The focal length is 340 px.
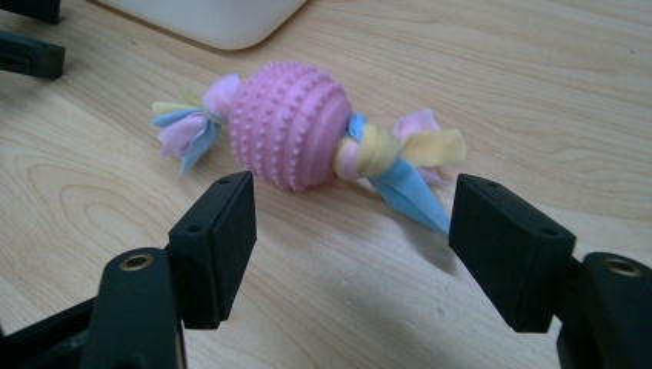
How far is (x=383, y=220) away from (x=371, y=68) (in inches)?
4.16

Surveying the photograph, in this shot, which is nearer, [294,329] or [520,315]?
[520,315]

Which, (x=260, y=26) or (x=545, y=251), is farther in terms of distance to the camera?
(x=260, y=26)

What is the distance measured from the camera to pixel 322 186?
172mm

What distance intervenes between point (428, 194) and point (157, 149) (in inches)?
5.91

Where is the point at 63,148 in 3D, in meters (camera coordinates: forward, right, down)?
(0.196, -0.155, -0.021)

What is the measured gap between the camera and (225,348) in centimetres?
13.6

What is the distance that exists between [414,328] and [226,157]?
0.127 m

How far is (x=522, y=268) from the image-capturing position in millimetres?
71

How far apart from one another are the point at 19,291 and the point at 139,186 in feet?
0.225

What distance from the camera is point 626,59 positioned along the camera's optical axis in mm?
204

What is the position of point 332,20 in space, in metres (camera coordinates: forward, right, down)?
(0.240, 0.005, -0.118)

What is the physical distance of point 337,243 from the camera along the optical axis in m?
0.157

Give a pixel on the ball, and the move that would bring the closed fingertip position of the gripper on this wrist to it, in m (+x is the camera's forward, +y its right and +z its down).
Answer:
(294, 126), offset (0.016, -0.021, -0.028)

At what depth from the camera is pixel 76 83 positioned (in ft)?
0.736

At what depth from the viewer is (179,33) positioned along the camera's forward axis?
22.5 centimetres

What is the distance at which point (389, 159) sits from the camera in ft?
0.443
